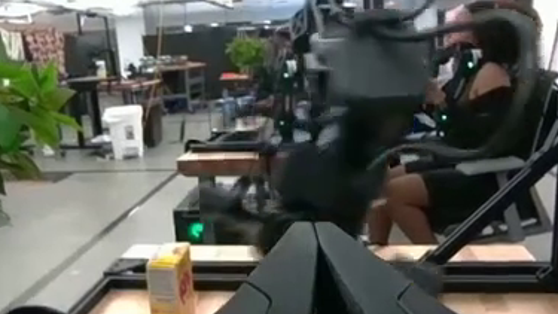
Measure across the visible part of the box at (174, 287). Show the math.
Physical span ~ 5.9 cm
Opposite edges: (147, 291), (192, 286)
Apparent span = sqrt((192 - 147)**2 + (291 - 286)**2) = 45 px
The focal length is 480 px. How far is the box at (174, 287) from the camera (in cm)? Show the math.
Depth = focal length * physical span / apparent span = 480 * 5.9 / 45 = 62.9 cm
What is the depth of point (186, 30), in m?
5.606
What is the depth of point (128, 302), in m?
0.776
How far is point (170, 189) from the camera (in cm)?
452.8
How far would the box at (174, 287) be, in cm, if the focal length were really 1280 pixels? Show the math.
Depth = focal length * physical span / apparent span = 1280 * 5.9 / 45 = 167.8 cm
